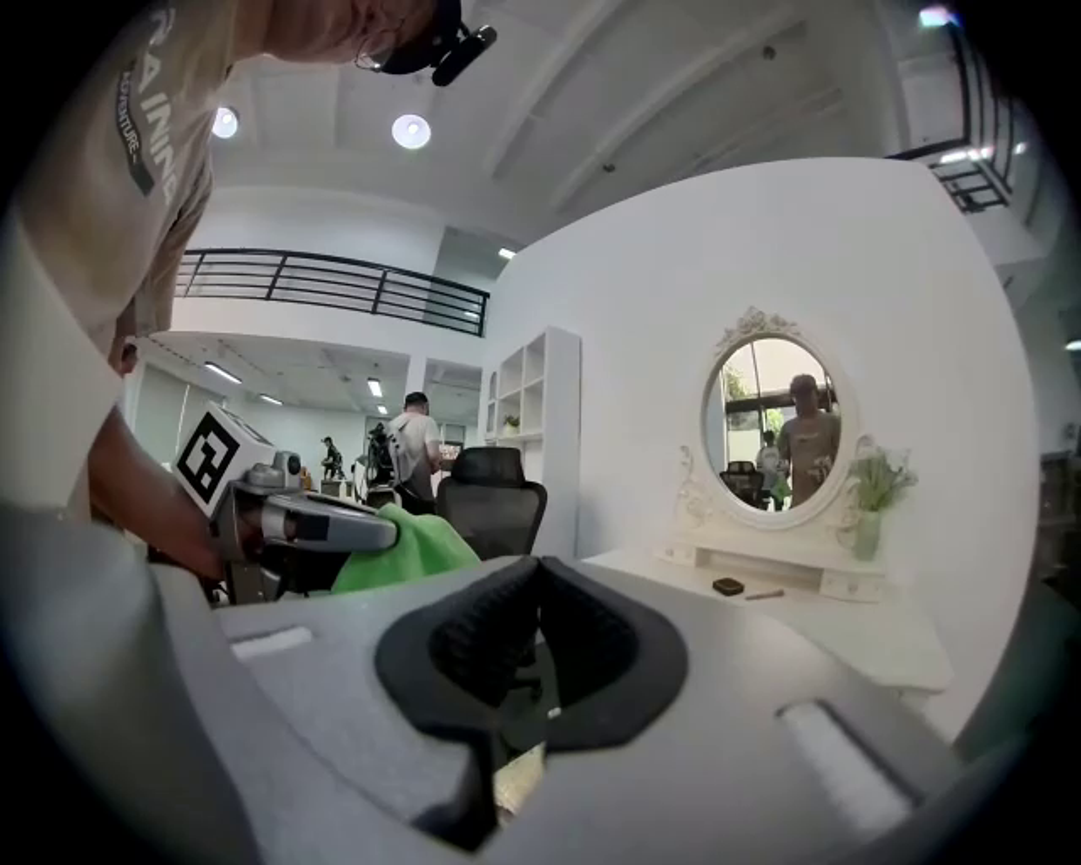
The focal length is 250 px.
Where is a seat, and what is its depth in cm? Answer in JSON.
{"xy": [490, 502], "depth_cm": 110.2}
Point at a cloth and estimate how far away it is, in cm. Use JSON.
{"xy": [429, 548], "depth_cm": 19.1}
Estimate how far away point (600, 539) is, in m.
1.287
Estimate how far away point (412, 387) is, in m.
2.958
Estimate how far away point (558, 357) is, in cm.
149.6
